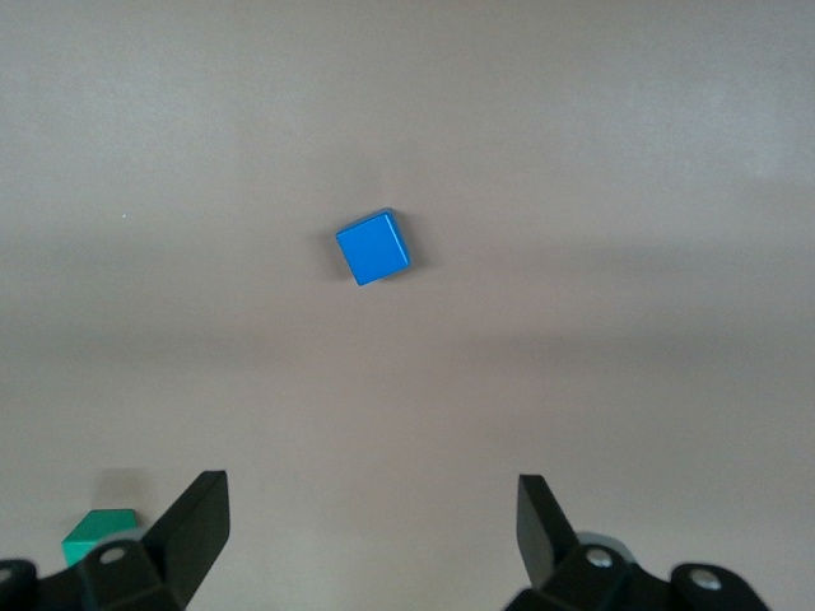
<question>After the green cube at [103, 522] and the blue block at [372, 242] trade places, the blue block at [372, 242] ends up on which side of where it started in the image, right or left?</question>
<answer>Left</answer>
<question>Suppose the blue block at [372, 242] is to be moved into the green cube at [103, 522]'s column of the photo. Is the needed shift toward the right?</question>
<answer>No</answer>
